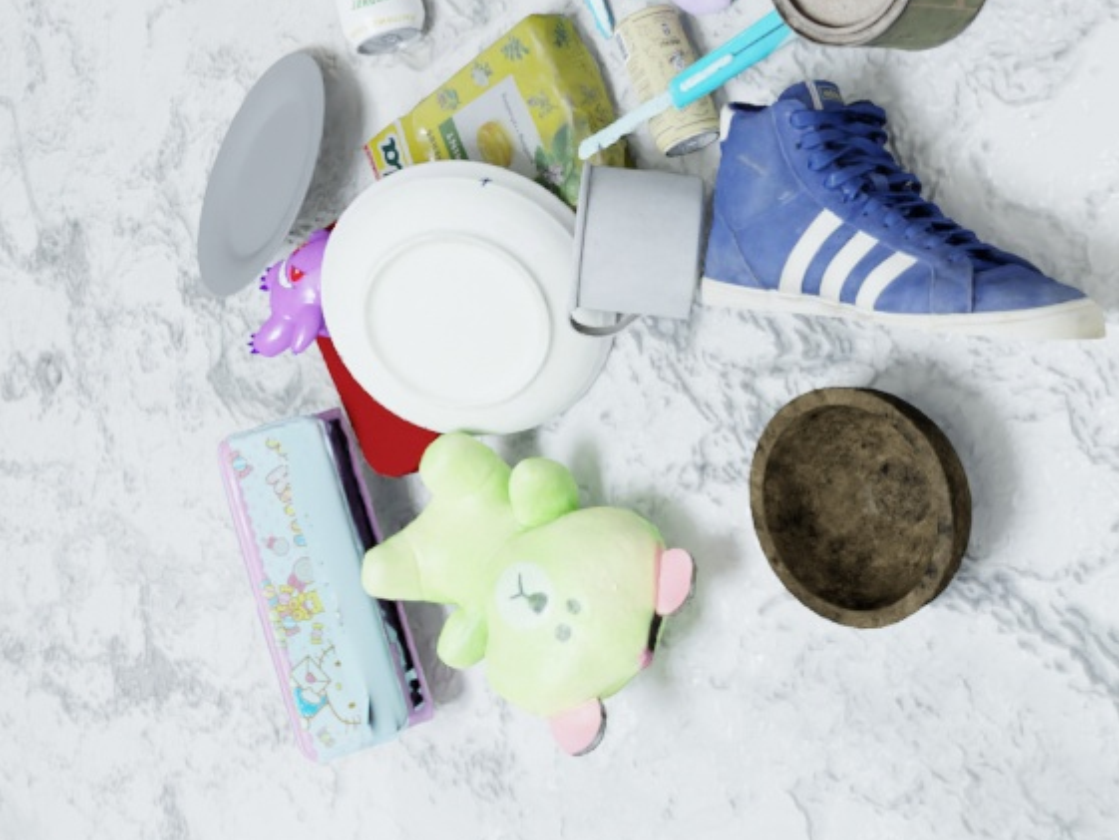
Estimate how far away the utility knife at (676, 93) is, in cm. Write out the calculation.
Edges: (589, 155), (785, 21)
Actual span across the line of sight ≈ 13.0 cm
Span in pixels = √((785 − 589)² + (155 − 21)²) = 237 px
Focal length ≈ 1830 px
Distance from the camera = focal length × actual span / span in pixels = 1830 × 13.0 / 237 = 100.4 cm
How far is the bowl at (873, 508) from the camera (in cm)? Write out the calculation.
Edges: (859, 387), (859, 628)
Actual span across the line of sight ≈ 12.3 cm
Span in pixels = 628 − 387 = 241 px
Distance from the camera = focal length × actual span / span in pixels = 1830 × 12.3 / 241 = 93.4 cm
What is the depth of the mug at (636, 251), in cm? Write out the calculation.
Edges: (605, 166), (605, 335)
Actual span across the line of sight ≈ 9.5 cm
Span in pixels = 335 − 166 = 169 px
Distance from the camera = focal length × actual span / span in pixels = 1830 × 9.5 / 169 = 102.9 cm
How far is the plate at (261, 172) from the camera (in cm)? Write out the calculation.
Edges: (308, 51), (217, 294)
Actual span across the line of sight ≈ 18.1 cm
Span in pixels = √((308 − 217)² + (294 − 51)²) = 259 px
Distance from the camera = focal length × actual span / span in pixels = 1830 × 18.1 / 259 = 127.9 cm
